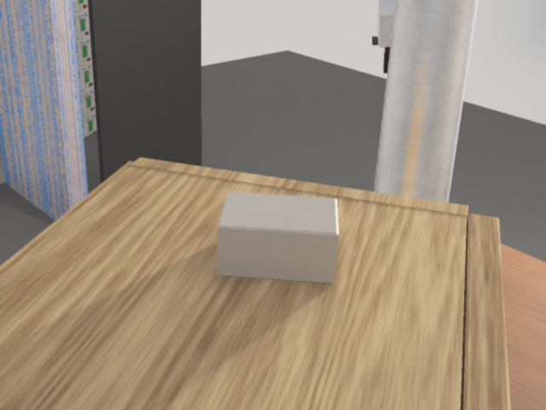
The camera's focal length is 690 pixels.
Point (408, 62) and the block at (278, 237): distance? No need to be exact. About 0.4 m.
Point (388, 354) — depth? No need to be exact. About 0.2 m.
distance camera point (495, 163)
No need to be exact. About 4.3 m.
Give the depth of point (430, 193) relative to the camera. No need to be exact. About 0.6 m.
